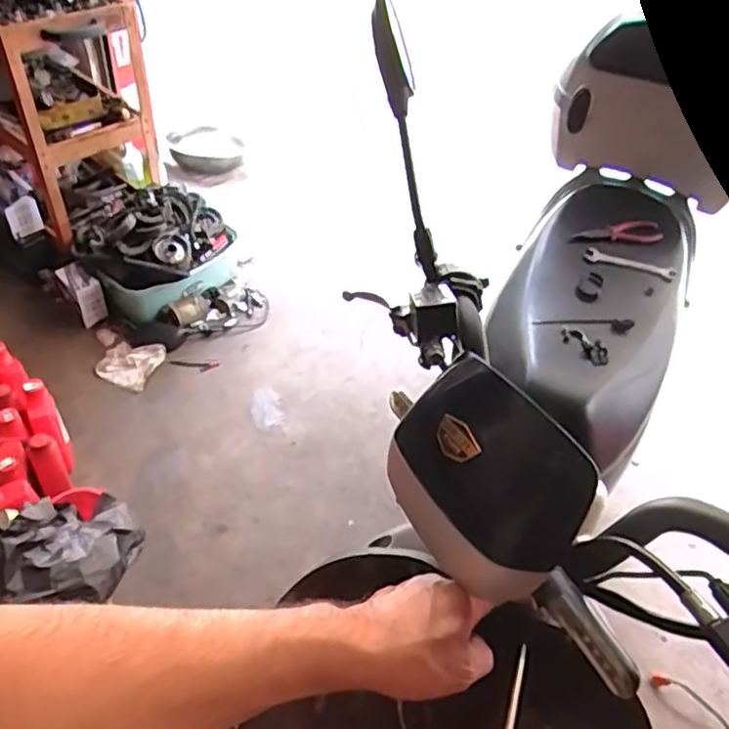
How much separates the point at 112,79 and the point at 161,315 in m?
0.868

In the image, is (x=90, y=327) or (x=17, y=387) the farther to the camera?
(x=90, y=327)

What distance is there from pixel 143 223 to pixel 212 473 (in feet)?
2.452

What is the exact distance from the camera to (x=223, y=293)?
81.45 inches

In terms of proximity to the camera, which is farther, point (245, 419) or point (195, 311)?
point (195, 311)

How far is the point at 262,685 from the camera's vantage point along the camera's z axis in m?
0.354

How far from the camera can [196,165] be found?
2.714 metres

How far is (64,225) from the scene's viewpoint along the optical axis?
1.931 m

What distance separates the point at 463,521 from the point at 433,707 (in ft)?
0.575

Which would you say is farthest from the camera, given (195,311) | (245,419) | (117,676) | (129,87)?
(129,87)

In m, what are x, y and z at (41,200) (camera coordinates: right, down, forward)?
(-0.968, -0.491, 1.963)

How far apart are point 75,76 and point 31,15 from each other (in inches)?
20.45

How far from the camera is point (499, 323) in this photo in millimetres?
1049

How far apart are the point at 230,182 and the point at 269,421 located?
1.295 m

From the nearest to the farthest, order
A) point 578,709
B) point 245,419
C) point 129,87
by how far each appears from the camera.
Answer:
point 578,709 → point 245,419 → point 129,87

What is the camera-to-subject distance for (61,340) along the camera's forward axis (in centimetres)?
196.3

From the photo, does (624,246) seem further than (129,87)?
No

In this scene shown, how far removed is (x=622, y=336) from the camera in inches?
40.76

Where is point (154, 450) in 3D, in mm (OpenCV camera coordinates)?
(-542, 221, 1692)

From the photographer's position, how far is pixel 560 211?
4.010ft

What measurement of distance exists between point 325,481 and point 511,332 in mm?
872

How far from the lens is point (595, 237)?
3.764 feet

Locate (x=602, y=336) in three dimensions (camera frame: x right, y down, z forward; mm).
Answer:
(377, -44, 1037)
